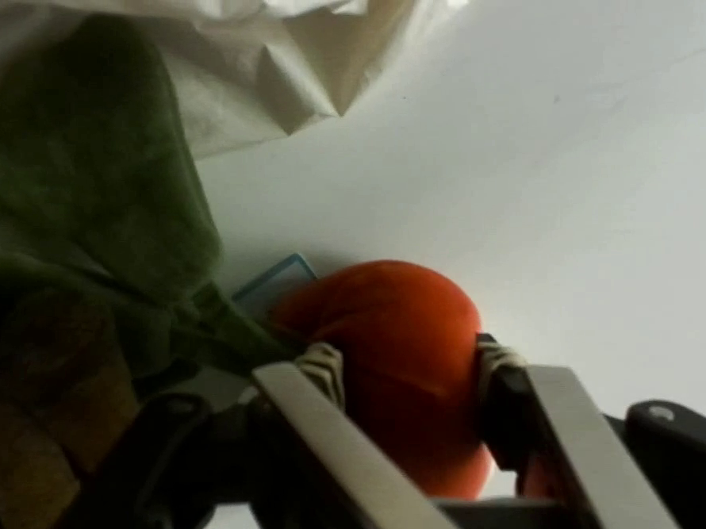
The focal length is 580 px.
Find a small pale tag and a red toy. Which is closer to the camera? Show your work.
Small pale tag: at (278, 279), depth ≈ 19.6 cm
Red toy: at (412, 333), depth ≈ 15.1 cm
Depths: 15.1 < 19.6
Closer: red toy
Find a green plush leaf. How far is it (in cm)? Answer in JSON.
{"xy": [95, 159], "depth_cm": 16.9}
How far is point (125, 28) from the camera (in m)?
0.160
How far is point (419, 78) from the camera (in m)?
0.173
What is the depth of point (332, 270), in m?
0.195
